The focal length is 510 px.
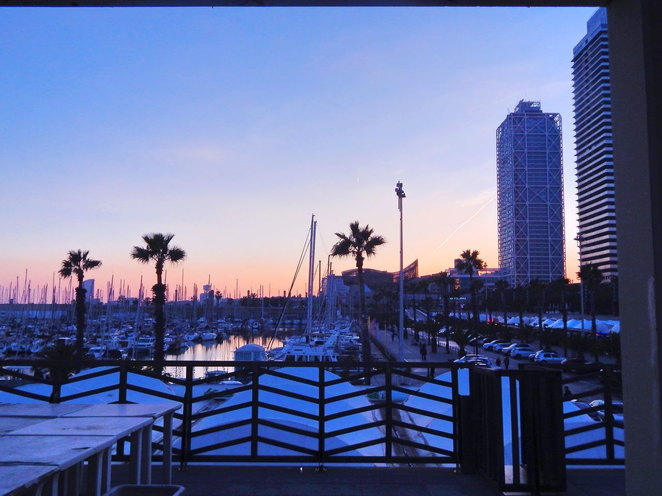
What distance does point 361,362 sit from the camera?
5285mm

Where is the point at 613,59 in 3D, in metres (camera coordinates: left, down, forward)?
(-1.70, -1.13, 3.09)

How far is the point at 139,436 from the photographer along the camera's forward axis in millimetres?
3344

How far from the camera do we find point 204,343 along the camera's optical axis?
222 feet

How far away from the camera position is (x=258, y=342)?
67.7m

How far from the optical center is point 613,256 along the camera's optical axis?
151ft

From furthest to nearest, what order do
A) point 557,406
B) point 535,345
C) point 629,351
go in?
1. point 535,345
2. point 557,406
3. point 629,351

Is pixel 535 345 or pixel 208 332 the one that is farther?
pixel 208 332

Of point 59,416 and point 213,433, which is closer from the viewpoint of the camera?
point 59,416

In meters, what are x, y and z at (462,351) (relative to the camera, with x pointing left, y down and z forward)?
(-9.64, 7.60, 37.56)

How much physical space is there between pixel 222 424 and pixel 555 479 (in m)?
3.28

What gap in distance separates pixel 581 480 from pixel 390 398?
6.27 feet

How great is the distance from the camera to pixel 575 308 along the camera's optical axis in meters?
72.4

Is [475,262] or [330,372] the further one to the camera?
[475,262]

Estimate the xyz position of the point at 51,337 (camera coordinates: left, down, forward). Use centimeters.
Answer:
(3007, 960, 5516)

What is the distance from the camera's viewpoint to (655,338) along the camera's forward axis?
2.66 m

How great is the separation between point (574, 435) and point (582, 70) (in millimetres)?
34526

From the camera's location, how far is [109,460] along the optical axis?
10.9 ft

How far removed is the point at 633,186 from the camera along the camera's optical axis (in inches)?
113

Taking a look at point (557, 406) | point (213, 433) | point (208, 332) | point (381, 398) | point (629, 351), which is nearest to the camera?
point (629, 351)

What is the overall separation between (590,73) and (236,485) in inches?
1267

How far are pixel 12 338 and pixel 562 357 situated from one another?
5118 centimetres

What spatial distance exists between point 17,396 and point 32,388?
0.40 metres
